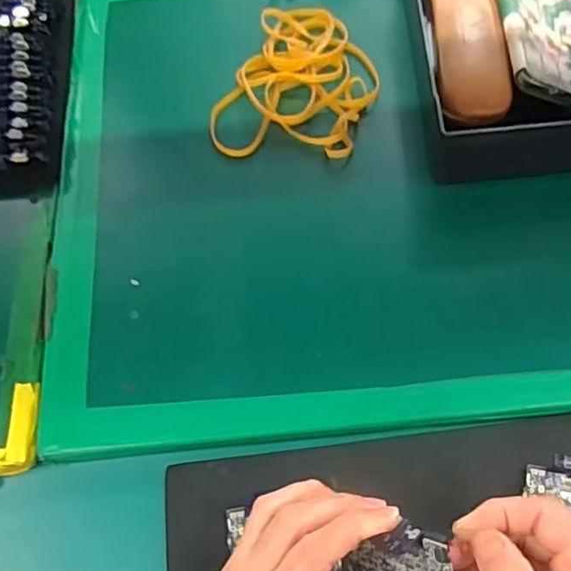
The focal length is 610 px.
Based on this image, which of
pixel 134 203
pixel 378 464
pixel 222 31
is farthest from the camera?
pixel 222 31

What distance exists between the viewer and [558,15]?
55.6cm

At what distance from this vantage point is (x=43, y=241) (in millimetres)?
532

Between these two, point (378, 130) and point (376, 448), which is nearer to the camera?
point (376, 448)

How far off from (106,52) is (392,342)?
1.268 feet

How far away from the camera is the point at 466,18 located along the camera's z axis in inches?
21.92

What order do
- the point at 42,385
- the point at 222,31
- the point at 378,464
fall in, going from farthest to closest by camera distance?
the point at 222,31
the point at 42,385
the point at 378,464

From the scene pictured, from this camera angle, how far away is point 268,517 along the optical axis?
0.284 meters

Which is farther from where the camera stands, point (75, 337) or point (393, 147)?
point (393, 147)

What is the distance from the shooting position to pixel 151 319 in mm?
482

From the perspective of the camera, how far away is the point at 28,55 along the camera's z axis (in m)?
0.596

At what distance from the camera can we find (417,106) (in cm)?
55.8

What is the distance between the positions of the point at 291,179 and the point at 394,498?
0.275 m

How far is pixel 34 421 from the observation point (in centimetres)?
44.9

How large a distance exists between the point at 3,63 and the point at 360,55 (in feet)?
1.006

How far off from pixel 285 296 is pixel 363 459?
0.458ft

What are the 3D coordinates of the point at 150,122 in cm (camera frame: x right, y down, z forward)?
(-11.3, -13.2, 58.7)

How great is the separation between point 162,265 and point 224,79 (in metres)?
0.197

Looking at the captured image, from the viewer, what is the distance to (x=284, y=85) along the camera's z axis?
1.894 feet

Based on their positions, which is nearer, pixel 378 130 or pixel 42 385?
pixel 42 385

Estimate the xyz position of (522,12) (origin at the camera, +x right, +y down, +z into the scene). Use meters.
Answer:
(0.195, -0.213, 0.539)

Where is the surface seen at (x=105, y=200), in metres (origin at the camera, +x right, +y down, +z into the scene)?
(-0.144, -0.062, 0.543)

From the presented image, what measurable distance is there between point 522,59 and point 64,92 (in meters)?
0.388
